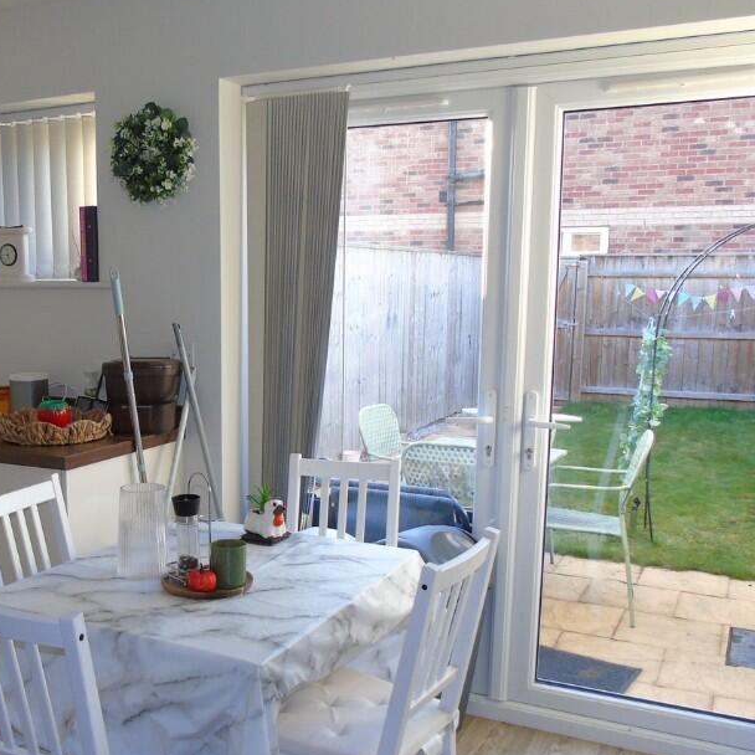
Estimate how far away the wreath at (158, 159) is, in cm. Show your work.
Endpoints: (152, 101), (152, 203)
Actual size ≈ 33.8 cm
Size in pixels = 203 − 101 = 102 px
Focal length ≈ 920 px
Distance = focal length × actual size / size in pixels = 920 × 33.8 / 102 = 304.9 cm
